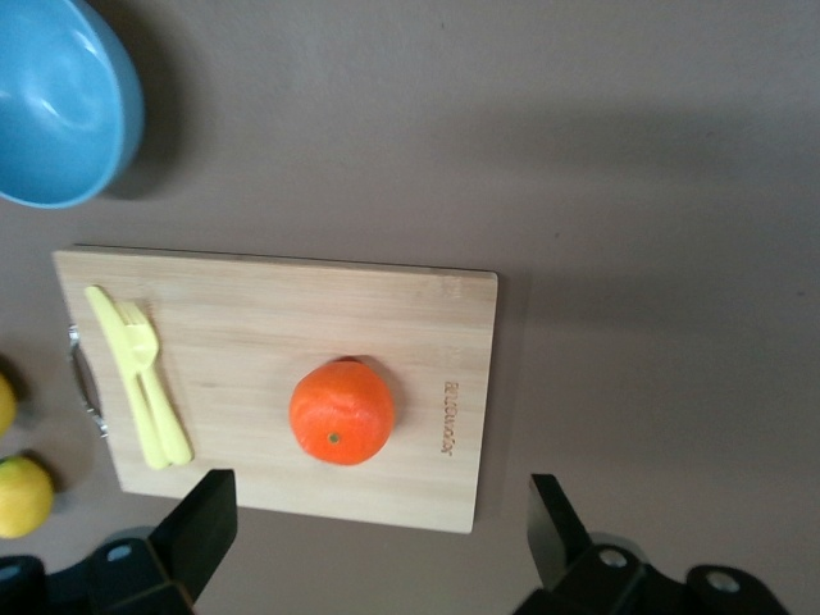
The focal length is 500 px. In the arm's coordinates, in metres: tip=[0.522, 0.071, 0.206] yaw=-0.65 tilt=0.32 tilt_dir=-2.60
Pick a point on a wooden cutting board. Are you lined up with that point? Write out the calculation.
Wooden cutting board: at (255, 332)
Where the gripper would land: (432, 295)
Gap right in the image ≈ -0.135 m
Gap up in the image ≈ -0.034 m
Image right, in the arm's axes = (cos(yaw), sin(yaw)) = (cos(-0.65), sin(-0.65)) = (0.796, -0.605)
Image up, in the arm's axes = (-sin(yaw), cos(yaw)) = (0.605, 0.796)
Move = gap right * image right + gap up * image up = -0.135 * (0.796, -0.605) + (-0.034) * (0.605, 0.796) = (-0.128, 0.055) m
New position = tip + move = (0.522, 0.071) + (-0.128, 0.055) = (0.394, 0.126) m
Distance to move = sqrt((-0.128)^2 + 0.055^2) = 0.139 m
Lined up (within 0.02 m)? 0.139 >= 0.02, so no
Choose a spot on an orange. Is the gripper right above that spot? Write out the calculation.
Orange: at (340, 411)
Where the gripper would land: (432, 295)
Gap right in the image ≈ -0.058 m
Gap up in the image ≈ -0.066 m
Image right, in the arm's axes = (cos(yaw), sin(yaw)) = (cos(-0.65), sin(-0.65)) = (0.796, -0.605)
Image up, in the arm's axes = (-sin(yaw), cos(yaw)) = (0.605, 0.796)
Move = gap right * image right + gap up * image up = -0.058 * (0.796, -0.605) + (-0.066) * (0.605, 0.796) = (-0.086, -0.017) m
New position = tip + move = (0.522, 0.071) + (-0.086, -0.017) = (0.436, 0.054) m
Distance to move = sqrt((-0.086)^2 + (-0.017)^2) = 0.088 m
Lined up (within 0.02 m)? 0.088 >= 0.02, so no
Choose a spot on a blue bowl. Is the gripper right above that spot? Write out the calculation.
Blue bowl: at (50, 95)
Where the gripper would land: (432, 295)
Gap right in the image ≈ -0.249 m
Gap up in the image ≈ 0.134 m
Image right, in the arm's axes = (cos(yaw), sin(yaw)) = (cos(-0.65), sin(-0.65)) = (0.796, -0.605)
Image up, in the arm's axes = (-sin(yaw), cos(yaw)) = (0.605, 0.796)
Move = gap right * image right + gap up * image up = -0.249 * (0.796, -0.605) + 0.134 * (0.605, 0.796) = (-0.117, 0.257) m
New position = tip + move = (0.522, 0.071) + (-0.117, 0.257) = (0.405, 0.328) m
Distance to move = sqrt((-0.117)^2 + 0.257^2) = 0.282 m
Lined up (within 0.02 m)? 0.282 >= 0.02, so no
